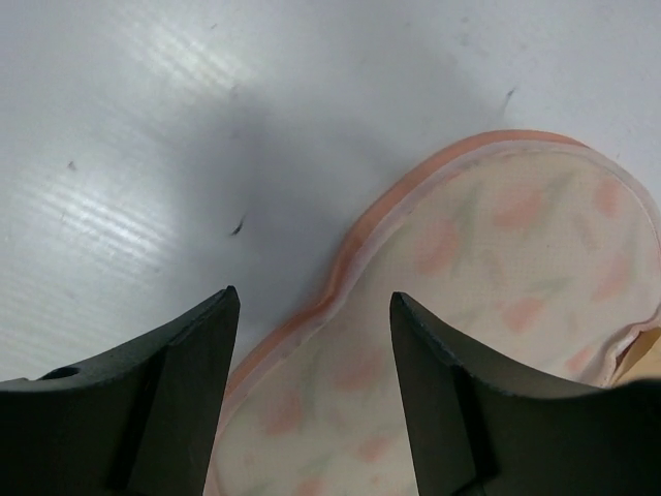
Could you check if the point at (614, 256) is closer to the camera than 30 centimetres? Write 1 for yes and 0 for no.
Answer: 1
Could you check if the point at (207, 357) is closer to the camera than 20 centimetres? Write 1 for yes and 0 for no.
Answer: 1
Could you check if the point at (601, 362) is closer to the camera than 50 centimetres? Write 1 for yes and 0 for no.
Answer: 1
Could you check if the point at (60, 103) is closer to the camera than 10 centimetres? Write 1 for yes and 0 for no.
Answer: 0
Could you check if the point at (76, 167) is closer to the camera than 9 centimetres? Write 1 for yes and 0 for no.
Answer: 0
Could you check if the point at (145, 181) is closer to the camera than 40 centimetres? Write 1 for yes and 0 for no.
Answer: 1
